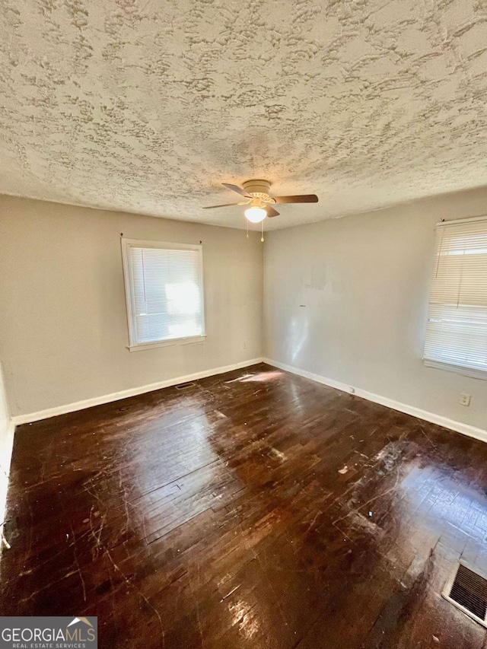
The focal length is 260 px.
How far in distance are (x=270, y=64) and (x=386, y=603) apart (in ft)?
8.23

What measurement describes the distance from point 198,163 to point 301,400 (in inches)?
115

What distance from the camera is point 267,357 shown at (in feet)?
16.5

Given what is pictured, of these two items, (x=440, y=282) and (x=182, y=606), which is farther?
(x=440, y=282)

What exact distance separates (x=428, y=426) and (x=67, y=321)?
4231mm

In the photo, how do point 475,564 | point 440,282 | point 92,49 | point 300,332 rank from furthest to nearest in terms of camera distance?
point 300,332 > point 440,282 > point 475,564 > point 92,49

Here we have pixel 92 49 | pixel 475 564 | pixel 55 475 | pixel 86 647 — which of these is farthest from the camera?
pixel 55 475

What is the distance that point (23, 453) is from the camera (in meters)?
2.41

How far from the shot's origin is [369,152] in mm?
1747

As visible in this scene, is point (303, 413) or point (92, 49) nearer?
point (92, 49)

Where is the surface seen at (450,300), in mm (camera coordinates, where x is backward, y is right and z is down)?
(-2705, 2145, -252)

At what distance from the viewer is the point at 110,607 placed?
4.19ft

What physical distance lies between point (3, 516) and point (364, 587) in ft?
7.47

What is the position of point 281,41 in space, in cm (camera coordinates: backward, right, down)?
(-94, 14, -101)

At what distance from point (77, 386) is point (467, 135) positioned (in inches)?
164

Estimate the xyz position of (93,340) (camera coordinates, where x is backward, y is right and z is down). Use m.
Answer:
(-3.23, -1.86, 0.20)

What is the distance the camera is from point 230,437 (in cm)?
266

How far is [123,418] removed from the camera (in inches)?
119

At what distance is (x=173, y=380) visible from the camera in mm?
3992

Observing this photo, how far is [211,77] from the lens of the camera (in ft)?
3.61

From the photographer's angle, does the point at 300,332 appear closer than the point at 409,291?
No

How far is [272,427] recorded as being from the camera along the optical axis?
284 cm

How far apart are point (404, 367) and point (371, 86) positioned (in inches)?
113
